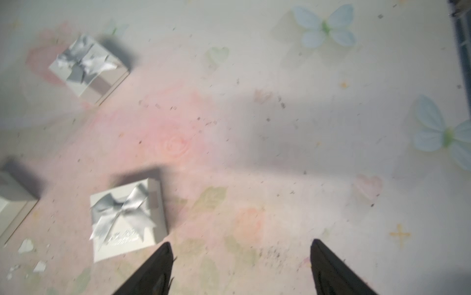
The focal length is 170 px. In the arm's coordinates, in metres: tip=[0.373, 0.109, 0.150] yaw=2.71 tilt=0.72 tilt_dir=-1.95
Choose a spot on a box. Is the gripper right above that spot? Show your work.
Box: at (123, 241)
Where the gripper would land: (243, 219)
Offset right in the picture ≈ -0.140 m
Offset up in the picture ≈ -0.021 m
Picture right, in the arm's axes = (cos(yaw), sin(yaw)) = (cos(2.71), sin(2.71)) = (-0.908, 0.418)
Picture up, in the arm's axes = (-sin(yaw), cos(yaw)) = (-0.418, -0.908)
Move = offset right × picture right + offset up × picture up = -0.140 × (-0.908, 0.418) + (-0.021) × (-0.418, -0.908) = (0.136, -0.039) m
Goal = tip + move = (0.373, 0.109) + (0.136, -0.039) = (0.509, 0.070) m
Length of the move = √(0.136² + (-0.039)²) = 0.141 m
Lined up (within 0.02 m)? 0.141 ≥ 0.02, so no
